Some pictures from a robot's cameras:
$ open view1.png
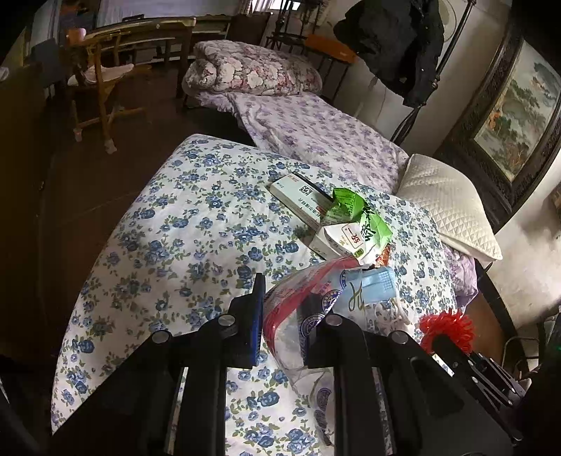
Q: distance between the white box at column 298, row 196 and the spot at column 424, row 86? approx. 108.6 cm
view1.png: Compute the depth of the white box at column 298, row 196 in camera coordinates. approx. 25.8 cm
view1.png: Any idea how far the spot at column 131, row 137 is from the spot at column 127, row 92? approx. 97.1 cm
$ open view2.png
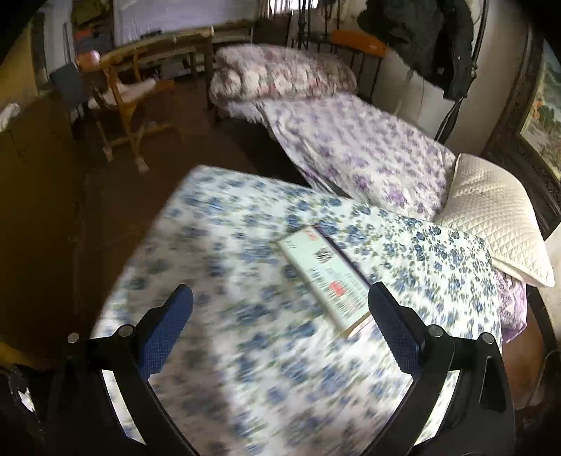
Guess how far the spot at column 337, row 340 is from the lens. approx. 16.3 cm
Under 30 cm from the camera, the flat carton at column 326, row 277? yep
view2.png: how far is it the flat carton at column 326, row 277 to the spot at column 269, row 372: approx. 9.5 cm
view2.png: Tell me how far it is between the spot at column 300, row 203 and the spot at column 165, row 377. approx. 23.1 cm
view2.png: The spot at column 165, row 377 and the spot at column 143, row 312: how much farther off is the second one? approx. 3.2 cm
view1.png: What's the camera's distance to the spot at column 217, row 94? approx. 91.0 cm
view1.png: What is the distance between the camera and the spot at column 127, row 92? approx. 136.0 cm
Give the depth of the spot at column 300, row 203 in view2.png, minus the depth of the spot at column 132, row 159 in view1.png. -66.7 cm
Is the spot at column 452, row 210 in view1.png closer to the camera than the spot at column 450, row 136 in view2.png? yep
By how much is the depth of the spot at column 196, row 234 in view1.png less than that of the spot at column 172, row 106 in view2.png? 139.7 cm
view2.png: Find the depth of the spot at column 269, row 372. approx. 14.4 cm
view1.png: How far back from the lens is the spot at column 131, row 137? approx. 101.0 cm
